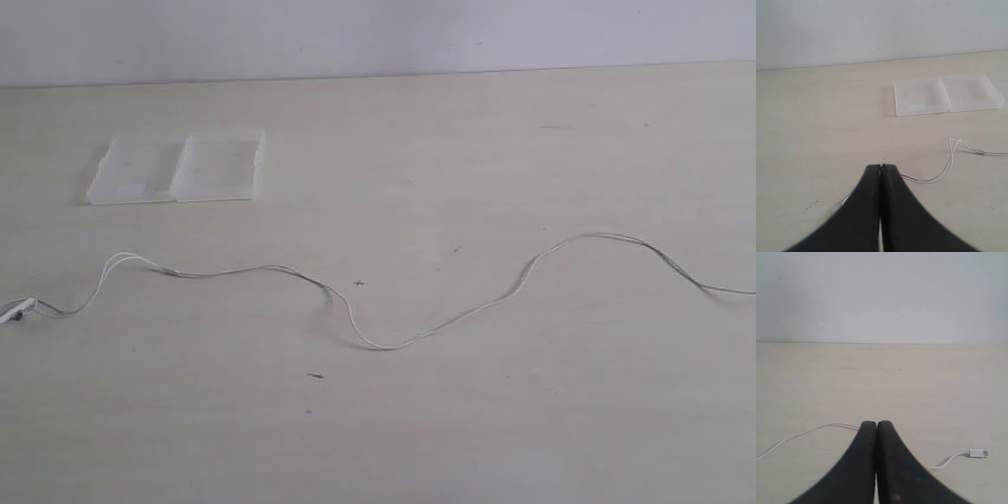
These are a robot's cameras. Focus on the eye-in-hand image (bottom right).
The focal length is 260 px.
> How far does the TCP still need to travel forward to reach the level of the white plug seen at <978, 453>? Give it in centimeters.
20.0 centimeters
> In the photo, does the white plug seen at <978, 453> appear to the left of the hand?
no
